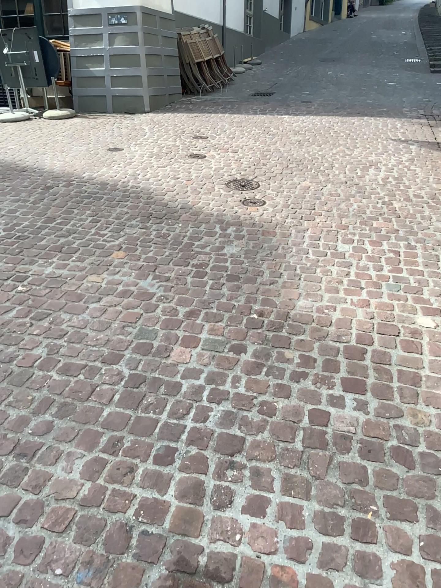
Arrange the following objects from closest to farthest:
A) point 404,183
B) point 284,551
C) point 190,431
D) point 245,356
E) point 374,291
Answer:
1. point 284,551
2. point 190,431
3. point 245,356
4. point 374,291
5. point 404,183

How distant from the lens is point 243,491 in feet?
5.26

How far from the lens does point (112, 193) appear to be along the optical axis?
165 inches

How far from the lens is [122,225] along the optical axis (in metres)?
3.59

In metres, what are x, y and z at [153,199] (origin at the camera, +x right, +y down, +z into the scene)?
(-0.54, -0.73, 4.05)

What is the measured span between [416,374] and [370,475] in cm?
63

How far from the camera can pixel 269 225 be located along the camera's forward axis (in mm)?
3592

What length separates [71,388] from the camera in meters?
2.03

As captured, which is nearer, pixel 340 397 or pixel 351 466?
pixel 351 466

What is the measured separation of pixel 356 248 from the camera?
3264 millimetres

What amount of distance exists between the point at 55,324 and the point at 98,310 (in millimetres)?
235

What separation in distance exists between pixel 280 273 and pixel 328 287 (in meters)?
0.31

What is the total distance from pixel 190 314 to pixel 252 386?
2.05ft

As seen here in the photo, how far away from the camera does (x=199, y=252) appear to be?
10.5 ft

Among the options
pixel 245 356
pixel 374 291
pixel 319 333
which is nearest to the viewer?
pixel 245 356

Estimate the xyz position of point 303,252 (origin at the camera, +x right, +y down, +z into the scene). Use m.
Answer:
(0.55, -0.23, 3.20)

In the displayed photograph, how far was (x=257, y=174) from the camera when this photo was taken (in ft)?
15.1

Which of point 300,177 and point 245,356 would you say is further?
point 300,177

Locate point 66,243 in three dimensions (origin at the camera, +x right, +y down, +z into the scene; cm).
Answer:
(-103, -30, 331)

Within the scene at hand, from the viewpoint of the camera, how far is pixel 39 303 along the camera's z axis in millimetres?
2629

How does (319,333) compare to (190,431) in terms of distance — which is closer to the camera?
(190,431)

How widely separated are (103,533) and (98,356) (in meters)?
0.89

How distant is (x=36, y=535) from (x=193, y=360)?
3.13ft
